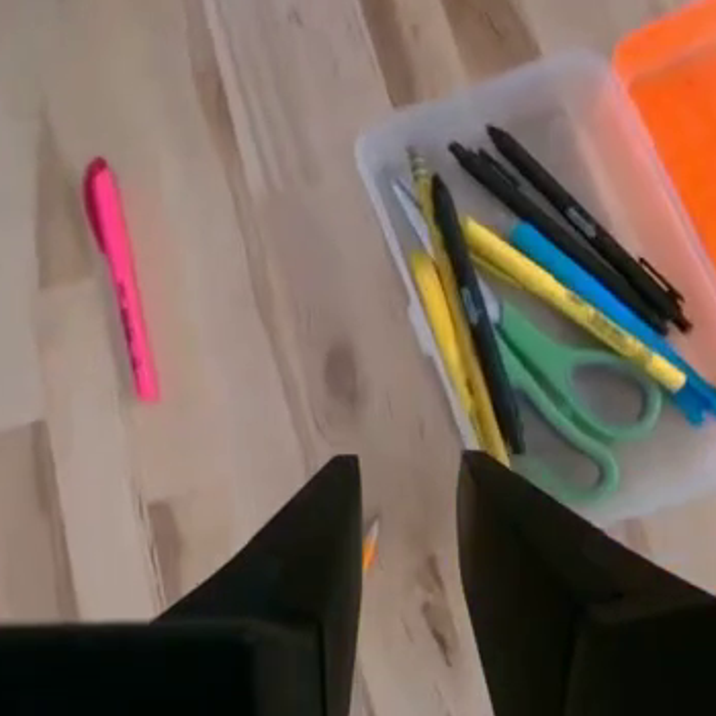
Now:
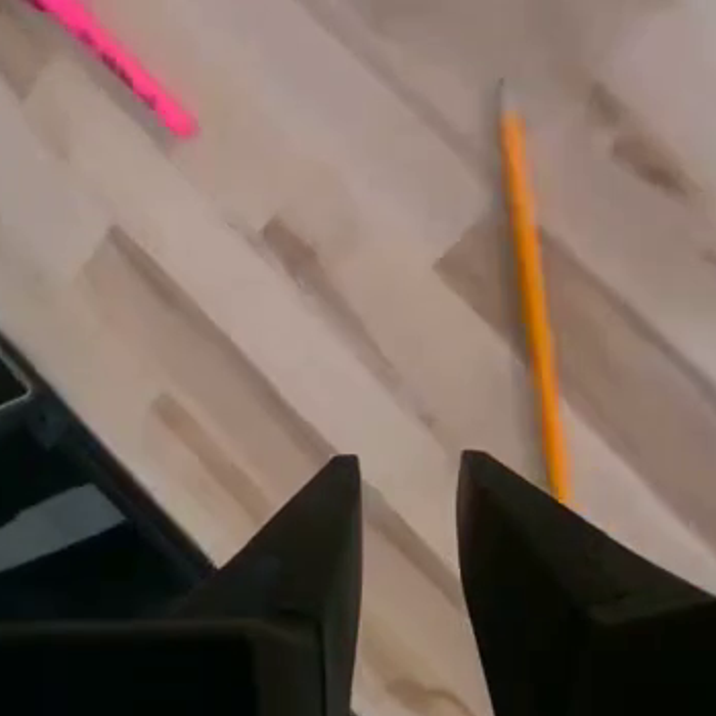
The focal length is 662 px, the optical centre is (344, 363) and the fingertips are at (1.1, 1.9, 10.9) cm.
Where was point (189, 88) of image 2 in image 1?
[168, 367]
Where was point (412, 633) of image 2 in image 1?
out of view
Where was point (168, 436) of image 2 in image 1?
out of view
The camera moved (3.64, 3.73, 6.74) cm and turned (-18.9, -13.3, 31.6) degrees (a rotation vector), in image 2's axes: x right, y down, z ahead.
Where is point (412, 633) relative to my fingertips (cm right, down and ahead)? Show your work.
Match in image 1: out of view, so can't triangulate
Depth ≈ 30.4 cm
Right of the camera = (x - centre x) × depth / focal length = (412 - 344) × 30.4 / 662 = 3.1 cm
Down from the camera = (y - centre y) × depth / focal length = (633 - 363) × 30.4 / 662 = 12.4 cm
From the fingertips = (right, down, depth) - fingertips = (3.1, 12.4, 30.4) - (1.1, 1.9, 10.9) = (2.0, 10.5, 19.5) cm
Between the fingers? no
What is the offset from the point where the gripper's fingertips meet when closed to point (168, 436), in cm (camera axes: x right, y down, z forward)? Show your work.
Match in image 1: out of view, so can't triangulate
Depth ≈ 32.4 cm
Right of the camera = (x - centre x) × depth / focal length = (168 - 344) × 32.4 / 662 = -8.6 cm
Down from the camera = (y - centre y) × depth / focal length = (436 - 363) × 32.4 / 662 = 3.6 cm
From the fingertips = (right, down, depth) - fingertips = (-8.6, 3.6, 32.4) - (1.1, 1.9, 10.9) = (-9.7, 1.7, 21.5) cm
Between the fingers? no
